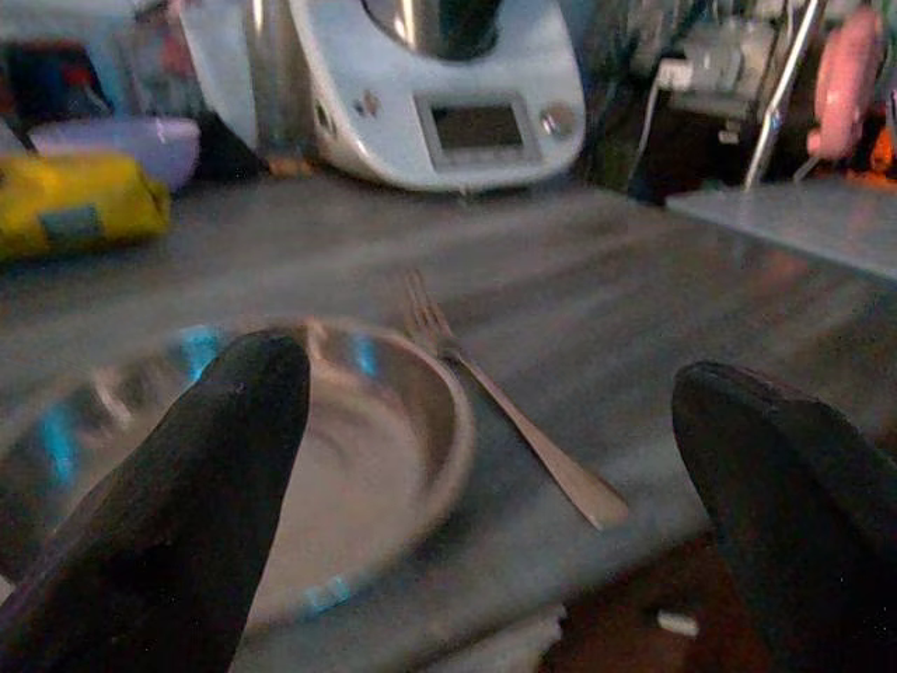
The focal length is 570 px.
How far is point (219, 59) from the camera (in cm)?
61.2
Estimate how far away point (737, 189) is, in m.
0.657
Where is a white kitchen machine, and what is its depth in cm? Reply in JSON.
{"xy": [450, 94], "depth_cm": 56.8}
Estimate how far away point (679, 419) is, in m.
0.101
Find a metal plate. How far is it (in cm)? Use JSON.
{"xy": [387, 445], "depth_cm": 23.2}
